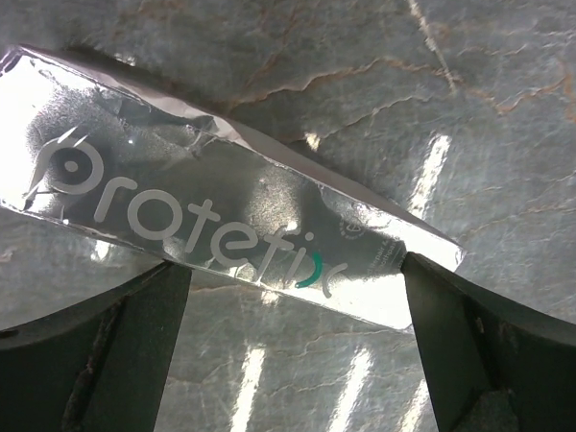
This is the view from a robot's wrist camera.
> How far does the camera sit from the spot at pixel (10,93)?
10.0 centimeters
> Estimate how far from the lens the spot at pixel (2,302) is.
15.6 centimeters
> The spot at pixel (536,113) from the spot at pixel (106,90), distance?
18.9 centimeters
